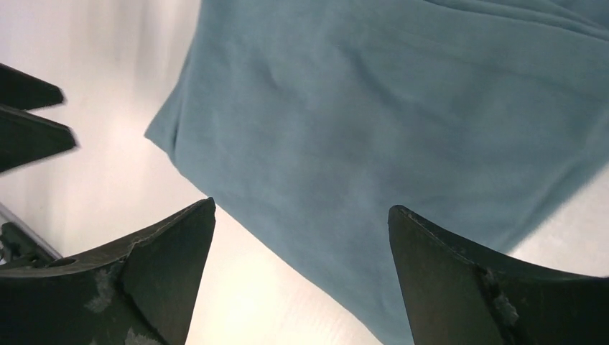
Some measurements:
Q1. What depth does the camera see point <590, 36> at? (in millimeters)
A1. 158 mm

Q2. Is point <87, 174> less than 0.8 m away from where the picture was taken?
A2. yes

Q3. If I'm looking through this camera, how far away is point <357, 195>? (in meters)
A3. 0.225 m

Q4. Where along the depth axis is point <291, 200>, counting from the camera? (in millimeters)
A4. 249 mm

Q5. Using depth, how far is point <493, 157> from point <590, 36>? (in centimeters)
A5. 7.4 cm

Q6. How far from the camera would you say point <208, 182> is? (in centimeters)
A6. 28.3 cm

